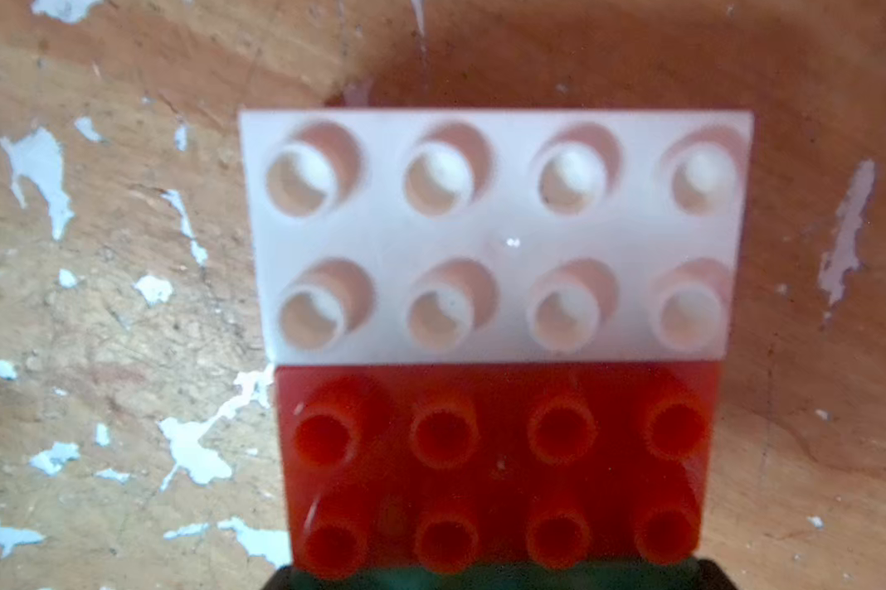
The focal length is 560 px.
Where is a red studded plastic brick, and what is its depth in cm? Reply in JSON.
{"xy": [412, 500], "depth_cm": 8.2}
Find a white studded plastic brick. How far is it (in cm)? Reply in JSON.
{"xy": [462, 238], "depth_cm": 7.4}
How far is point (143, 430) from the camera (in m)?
0.12
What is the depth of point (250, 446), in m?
0.12
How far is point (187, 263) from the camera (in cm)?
10.8
